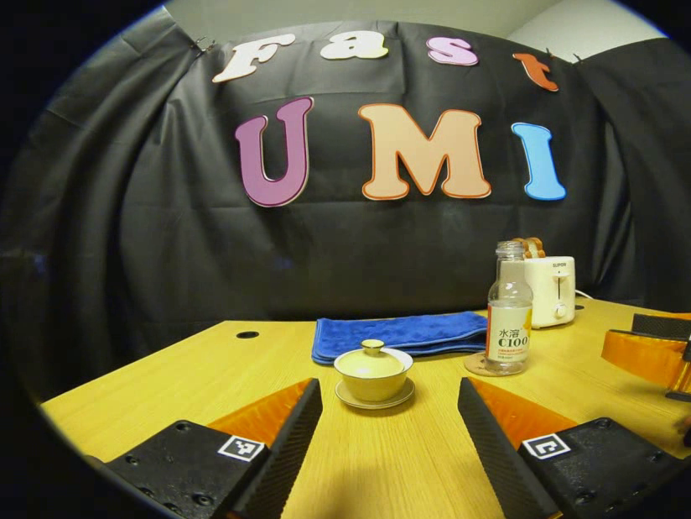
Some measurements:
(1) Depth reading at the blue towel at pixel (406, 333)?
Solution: About 0.436 metres.
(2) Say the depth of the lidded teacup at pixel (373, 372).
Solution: Close to 0.239 metres.
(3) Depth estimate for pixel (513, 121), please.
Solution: It's 0.590 metres away.
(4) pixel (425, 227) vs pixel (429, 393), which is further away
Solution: Pixel (425, 227) is the farther one.
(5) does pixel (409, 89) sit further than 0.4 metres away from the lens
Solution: yes
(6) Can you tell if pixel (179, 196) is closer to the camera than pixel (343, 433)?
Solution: no
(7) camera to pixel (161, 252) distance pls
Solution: Roughly 0.628 metres from the viewpoint.
